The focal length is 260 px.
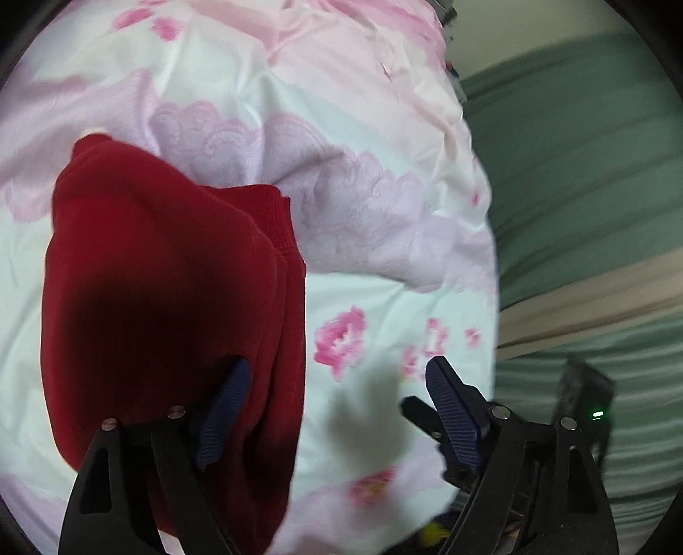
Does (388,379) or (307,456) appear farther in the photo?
(388,379)

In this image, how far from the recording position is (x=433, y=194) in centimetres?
31.9

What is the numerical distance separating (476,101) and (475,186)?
160.7 centimetres

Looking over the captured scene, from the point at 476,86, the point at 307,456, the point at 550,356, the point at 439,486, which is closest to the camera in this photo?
the point at 307,456

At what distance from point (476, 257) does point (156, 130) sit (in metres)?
0.51

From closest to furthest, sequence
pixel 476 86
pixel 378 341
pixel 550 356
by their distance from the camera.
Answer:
pixel 378 341 → pixel 550 356 → pixel 476 86

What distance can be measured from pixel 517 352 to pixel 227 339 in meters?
1.37

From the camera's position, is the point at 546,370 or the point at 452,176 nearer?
the point at 452,176

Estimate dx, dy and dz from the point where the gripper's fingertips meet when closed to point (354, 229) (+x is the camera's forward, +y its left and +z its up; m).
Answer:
(0.103, -0.013, 0.091)

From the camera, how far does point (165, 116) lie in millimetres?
126

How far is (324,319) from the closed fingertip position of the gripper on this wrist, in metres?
0.12

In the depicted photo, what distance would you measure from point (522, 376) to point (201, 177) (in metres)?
1.48

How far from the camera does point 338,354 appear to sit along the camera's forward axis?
0.846 ft

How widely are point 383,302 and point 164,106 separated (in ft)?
0.95

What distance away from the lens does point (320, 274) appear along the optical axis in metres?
0.26

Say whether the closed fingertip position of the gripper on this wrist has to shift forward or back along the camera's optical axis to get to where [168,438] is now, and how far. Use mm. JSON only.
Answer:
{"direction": "back", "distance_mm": 72}

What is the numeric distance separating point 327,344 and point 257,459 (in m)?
0.14

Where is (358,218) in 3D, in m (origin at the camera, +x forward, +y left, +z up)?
(0.228, -0.017, 0.064)

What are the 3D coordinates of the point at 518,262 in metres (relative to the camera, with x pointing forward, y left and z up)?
(1.146, -0.942, 0.149)

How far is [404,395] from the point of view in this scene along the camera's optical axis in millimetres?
326

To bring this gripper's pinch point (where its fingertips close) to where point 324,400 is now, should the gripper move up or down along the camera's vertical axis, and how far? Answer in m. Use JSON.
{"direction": "down", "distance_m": 0.075}

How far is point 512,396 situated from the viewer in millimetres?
1090

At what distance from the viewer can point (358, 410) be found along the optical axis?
275 millimetres

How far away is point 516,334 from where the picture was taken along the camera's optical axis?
1099 millimetres

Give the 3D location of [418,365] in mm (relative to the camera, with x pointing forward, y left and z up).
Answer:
(340, -108, -102)

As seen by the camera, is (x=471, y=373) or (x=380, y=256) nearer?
(x=380, y=256)

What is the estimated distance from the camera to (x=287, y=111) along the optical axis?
0.516ft
